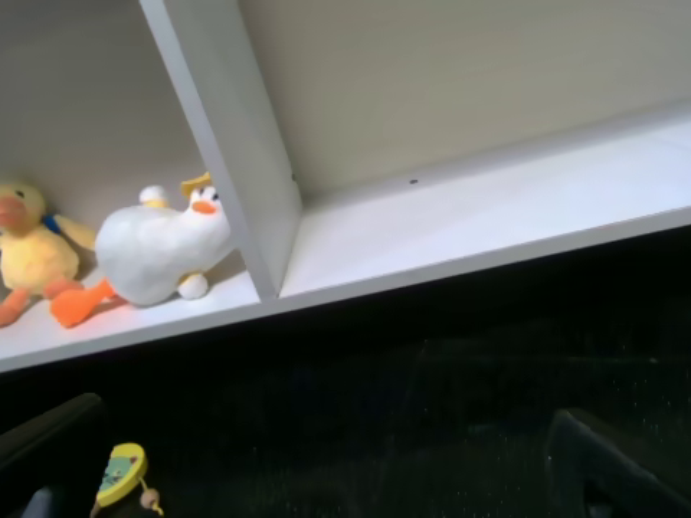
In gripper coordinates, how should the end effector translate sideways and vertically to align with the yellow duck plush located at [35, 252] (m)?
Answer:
You'd move 0.279 m left and 0.120 m down.
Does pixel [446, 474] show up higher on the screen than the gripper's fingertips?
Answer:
No.
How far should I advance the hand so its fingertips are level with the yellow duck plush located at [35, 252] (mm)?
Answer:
Still 302 mm.
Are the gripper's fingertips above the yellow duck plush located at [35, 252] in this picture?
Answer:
No.
